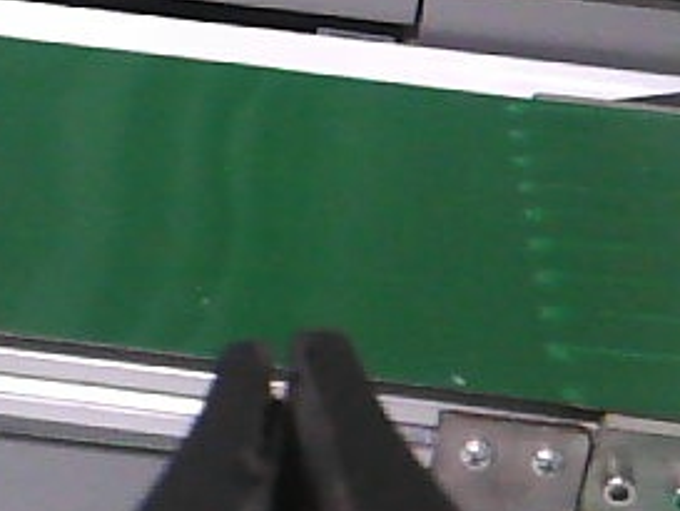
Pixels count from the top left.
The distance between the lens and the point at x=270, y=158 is 35.2 centimeters.
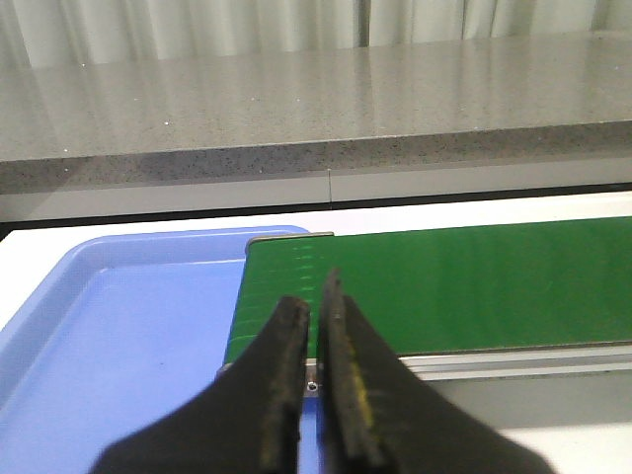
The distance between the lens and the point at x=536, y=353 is 30.0 centimeters.
